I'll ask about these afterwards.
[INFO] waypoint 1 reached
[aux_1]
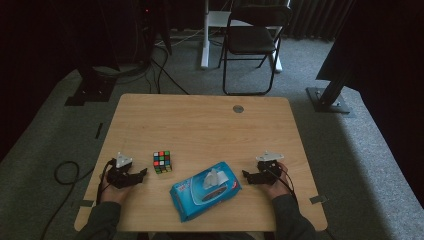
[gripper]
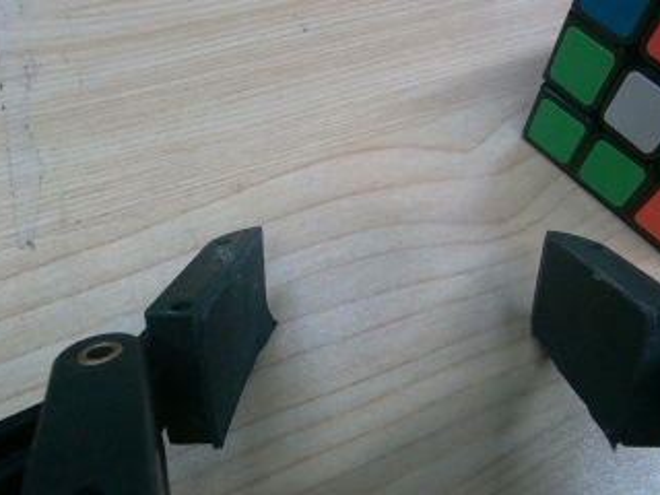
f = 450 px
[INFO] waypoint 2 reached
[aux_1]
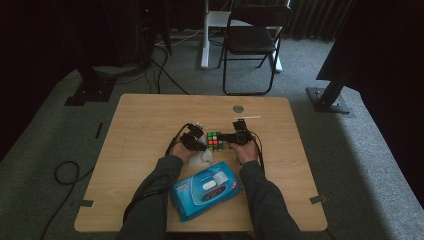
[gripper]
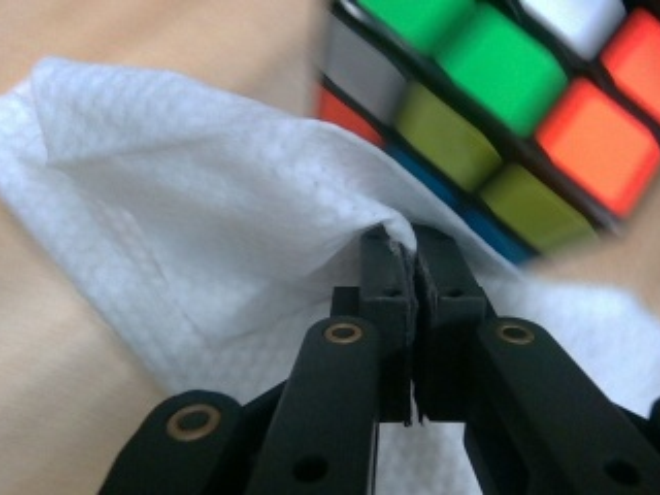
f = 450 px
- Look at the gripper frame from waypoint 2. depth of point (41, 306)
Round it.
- 10 centimeters
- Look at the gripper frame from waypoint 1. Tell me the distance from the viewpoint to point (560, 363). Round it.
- 9 centimeters
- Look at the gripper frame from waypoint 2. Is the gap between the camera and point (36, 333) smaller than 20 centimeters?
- Yes
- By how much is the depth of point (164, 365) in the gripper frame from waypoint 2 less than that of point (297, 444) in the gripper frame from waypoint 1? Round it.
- 2 centimeters
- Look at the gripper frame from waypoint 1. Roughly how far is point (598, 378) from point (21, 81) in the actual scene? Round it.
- 21 centimeters
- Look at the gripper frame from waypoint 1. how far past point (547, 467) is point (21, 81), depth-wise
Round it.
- 6 centimeters
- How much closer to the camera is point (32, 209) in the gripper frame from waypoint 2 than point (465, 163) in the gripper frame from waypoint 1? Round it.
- 5 centimeters
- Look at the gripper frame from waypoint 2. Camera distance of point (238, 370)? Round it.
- 9 centimeters
